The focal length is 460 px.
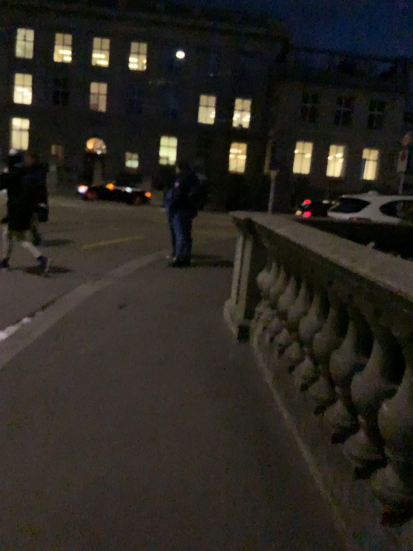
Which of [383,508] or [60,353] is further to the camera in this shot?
[60,353]

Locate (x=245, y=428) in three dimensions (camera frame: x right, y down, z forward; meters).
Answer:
(0.22, 0.88, 2.55)

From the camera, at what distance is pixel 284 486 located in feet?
6.81

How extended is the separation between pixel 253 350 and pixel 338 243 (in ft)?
5.46

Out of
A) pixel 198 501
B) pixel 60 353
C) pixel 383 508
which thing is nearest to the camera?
pixel 383 508

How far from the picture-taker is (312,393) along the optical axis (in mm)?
2420

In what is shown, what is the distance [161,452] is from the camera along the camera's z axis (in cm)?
227

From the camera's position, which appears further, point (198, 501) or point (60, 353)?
point (60, 353)

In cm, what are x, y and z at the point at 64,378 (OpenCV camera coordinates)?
(-92, 71, 299)

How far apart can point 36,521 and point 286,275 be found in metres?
1.99

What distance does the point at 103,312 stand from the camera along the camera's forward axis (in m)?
4.50

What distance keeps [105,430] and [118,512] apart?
2.01ft

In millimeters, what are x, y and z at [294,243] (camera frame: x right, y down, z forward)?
(483, -142, 2506)

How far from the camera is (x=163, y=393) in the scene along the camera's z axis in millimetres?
2877

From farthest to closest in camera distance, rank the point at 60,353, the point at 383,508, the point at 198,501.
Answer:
the point at 60,353 → the point at 198,501 → the point at 383,508

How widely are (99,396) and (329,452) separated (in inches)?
55.1

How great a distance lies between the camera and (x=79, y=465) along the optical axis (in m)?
2.13

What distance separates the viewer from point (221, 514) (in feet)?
6.13

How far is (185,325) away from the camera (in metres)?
4.29

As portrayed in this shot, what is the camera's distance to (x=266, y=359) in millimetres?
3270

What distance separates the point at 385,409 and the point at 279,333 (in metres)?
1.49

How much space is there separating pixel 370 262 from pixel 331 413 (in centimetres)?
77
